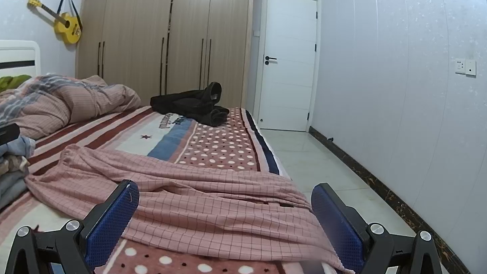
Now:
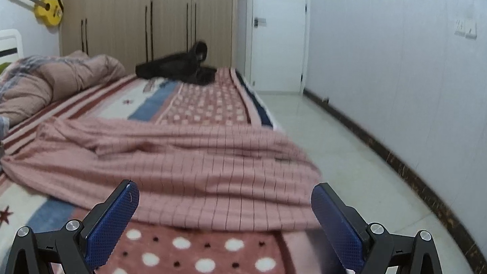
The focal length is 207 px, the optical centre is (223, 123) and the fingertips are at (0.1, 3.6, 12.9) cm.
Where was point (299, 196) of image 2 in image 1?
[297, 236]
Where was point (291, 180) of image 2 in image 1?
[291, 223]
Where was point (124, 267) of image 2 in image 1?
out of view
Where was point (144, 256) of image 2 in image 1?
out of view
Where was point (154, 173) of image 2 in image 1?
[180, 211]
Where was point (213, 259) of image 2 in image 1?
out of view
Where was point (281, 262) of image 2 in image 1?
out of view
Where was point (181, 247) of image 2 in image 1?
[205, 271]
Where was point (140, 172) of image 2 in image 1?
[167, 210]
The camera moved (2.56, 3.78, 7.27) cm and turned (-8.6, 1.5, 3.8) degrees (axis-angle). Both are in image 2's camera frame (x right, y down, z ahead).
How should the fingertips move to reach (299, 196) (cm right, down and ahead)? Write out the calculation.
In image 1: (297, 236)
Lens distortion: too large to triangulate
Depth by eye ≈ 24.7 cm
Right of the camera ≈ 9.9 cm
Down from the camera ≈ 9.7 cm
Offset = (right, down, depth) - fingertips = (9.9, 9.7, 24.7) - (0.1, 3.6, 12.9) = (9.8, 6.1, 11.8) cm
Between the fingers? no
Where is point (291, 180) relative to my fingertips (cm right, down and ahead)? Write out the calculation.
In image 1: (291, 223)
Lens distortion: too large to triangulate
Depth by eye ≈ 28.5 cm
Right of the camera ≈ 9.9 cm
Down from the camera ≈ 8.4 cm
Offset = (right, down, depth) - fingertips = (9.9, 8.4, 28.5) - (0.1, 3.6, 12.9) = (9.8, 4.8, 15.6) cm
Between the fingers? no
